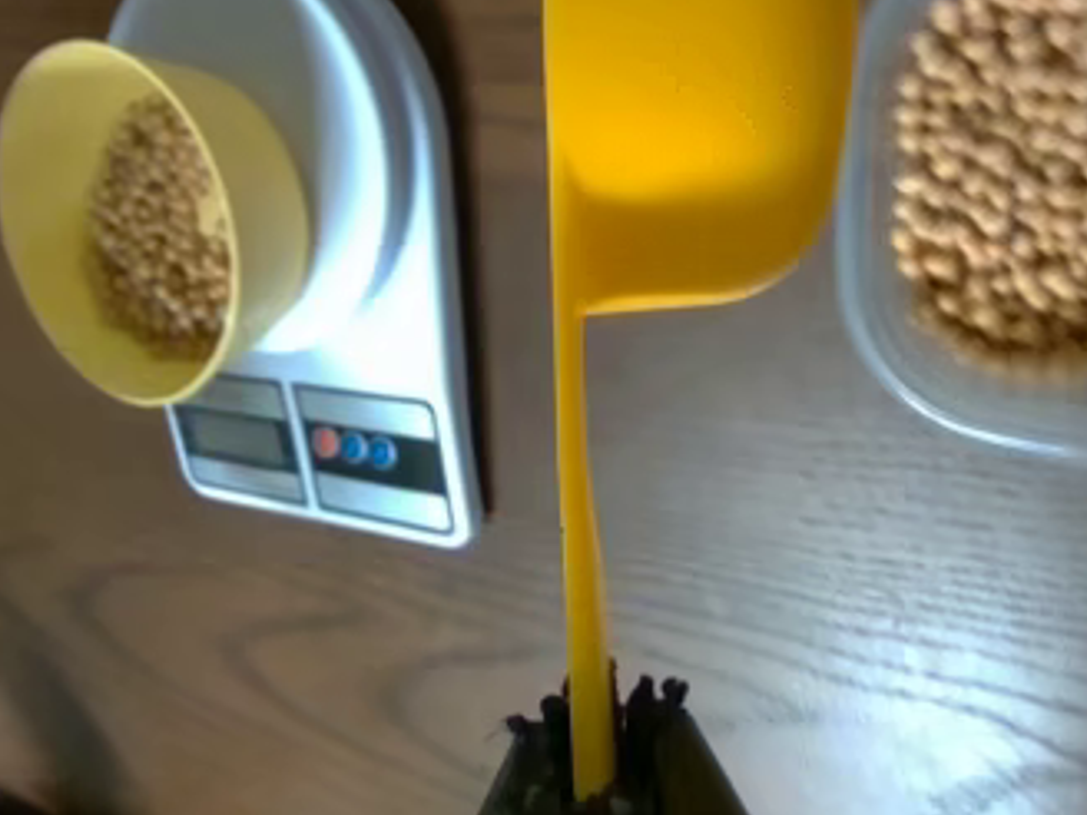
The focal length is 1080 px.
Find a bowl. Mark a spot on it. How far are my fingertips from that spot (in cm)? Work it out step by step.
Where the fingertips would meet: at (573, 807), depth ≈ 9.5 cm
Bowl: at (81, 81), depth ≈ 36.1 cm
Forward = object depth − fingertip depth = 36.1 − 9.5 = 26.6 cm
Right of the fingertips ≈ -16.7 cm
Down from the fingertips ≈ -14.7 cm
Straight-line distance = √(forward² + right² + down²) = √(26.6² + (-16.7)² + (-14.7)²) = 34.7 cm
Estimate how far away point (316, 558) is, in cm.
46.9
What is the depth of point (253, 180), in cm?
33.2
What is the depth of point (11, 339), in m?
0.535
